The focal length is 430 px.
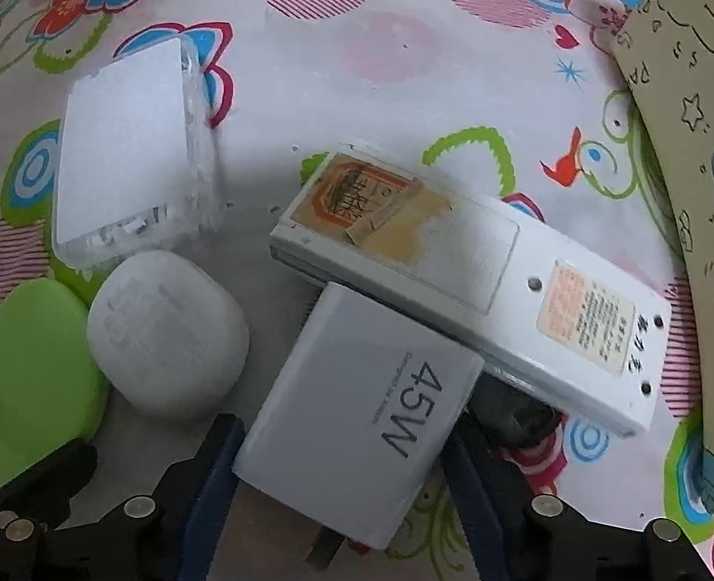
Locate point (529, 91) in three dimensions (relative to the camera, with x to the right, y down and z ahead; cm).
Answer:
(7.1, -8.3, 15.3)

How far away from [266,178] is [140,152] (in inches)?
1.80

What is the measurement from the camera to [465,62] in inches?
6.17

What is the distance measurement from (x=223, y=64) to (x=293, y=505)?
17.1cm

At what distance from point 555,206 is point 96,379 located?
0.171 m

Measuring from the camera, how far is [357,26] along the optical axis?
6.44 inches

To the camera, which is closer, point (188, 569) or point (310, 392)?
point (188, 569)

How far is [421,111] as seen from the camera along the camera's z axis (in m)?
0.150

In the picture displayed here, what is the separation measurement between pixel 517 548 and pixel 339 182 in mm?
102

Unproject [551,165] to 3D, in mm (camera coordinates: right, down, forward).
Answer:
(73, -48, 144)

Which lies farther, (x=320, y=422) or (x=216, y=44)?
(x=216, y=44)

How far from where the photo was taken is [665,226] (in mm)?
137

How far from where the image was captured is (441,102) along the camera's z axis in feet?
0.496

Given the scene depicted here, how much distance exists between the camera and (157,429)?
0.125 metres

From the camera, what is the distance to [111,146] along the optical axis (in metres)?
0.119

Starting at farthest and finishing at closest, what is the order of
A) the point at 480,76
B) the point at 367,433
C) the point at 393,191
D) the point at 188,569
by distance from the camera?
the point at 480,76, the point at 393,191, the point at 367,433, the point at 188,569

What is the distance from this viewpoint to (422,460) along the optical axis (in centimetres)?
9.5

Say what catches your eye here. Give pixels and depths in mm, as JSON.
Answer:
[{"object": "long white remote", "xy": [472, 292], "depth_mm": 108}]
